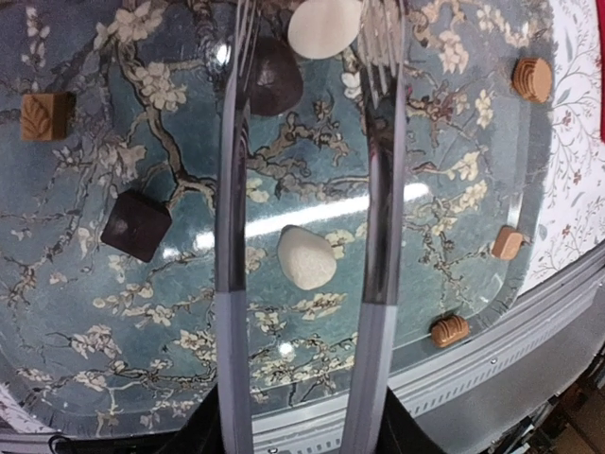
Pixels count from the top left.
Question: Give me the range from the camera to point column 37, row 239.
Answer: 0.136 metres or so.

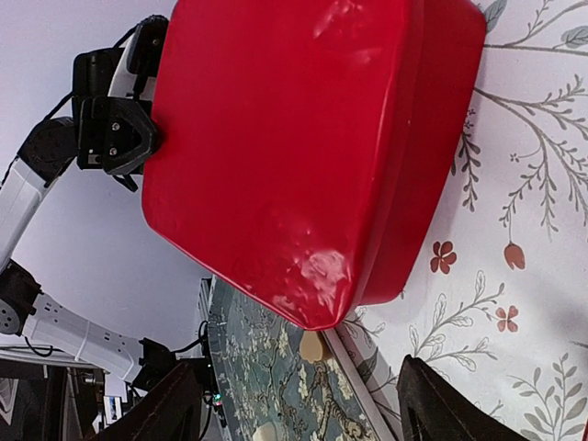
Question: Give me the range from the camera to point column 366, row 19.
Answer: 0.098 metres or so.

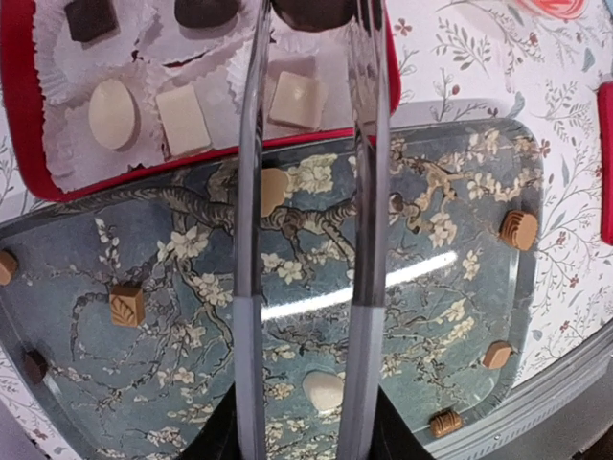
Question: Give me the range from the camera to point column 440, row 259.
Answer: 0.221 metres or so.

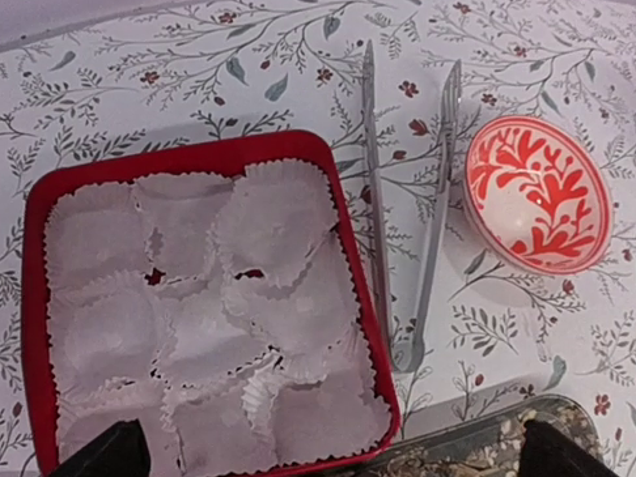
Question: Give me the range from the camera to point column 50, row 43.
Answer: 0.338 metres or so.

